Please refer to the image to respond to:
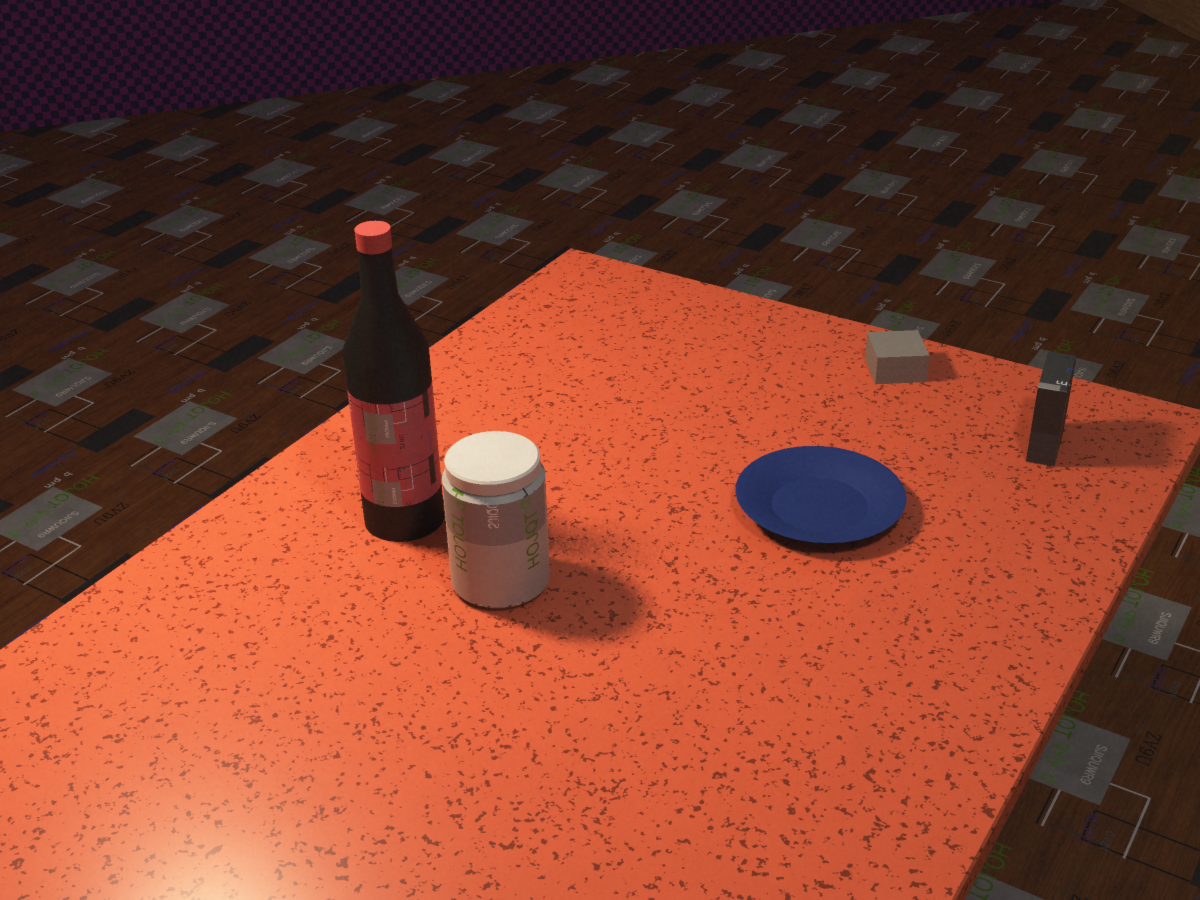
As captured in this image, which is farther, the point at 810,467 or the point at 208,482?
the point at 208,482

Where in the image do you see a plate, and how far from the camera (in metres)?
(820, 494), 1.461 metres

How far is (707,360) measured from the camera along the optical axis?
168.8cm

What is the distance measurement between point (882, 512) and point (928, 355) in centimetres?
27.0

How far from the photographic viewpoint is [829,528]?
4.641ft

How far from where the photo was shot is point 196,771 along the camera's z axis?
46.22 inches

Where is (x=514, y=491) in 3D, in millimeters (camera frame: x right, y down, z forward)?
(-71, 35, 1267)

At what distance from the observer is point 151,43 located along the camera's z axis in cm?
437.4

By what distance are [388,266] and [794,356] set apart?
1.850 ft

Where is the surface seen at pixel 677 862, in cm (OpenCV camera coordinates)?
(5.5, 29.5, 108.9)

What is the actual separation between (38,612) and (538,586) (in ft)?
4.93

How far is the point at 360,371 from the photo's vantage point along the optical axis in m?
1.32

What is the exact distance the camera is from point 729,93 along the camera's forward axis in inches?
177.94

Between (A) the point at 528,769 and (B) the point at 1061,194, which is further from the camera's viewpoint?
(B) the point at 1061,194

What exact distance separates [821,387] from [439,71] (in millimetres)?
3314

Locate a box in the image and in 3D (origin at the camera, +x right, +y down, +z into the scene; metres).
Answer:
[1050,408], at (0.434, -0.040, 1.467)

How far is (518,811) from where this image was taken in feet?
3.72

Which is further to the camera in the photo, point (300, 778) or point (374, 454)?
point (374, 454)

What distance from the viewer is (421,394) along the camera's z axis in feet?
4.42
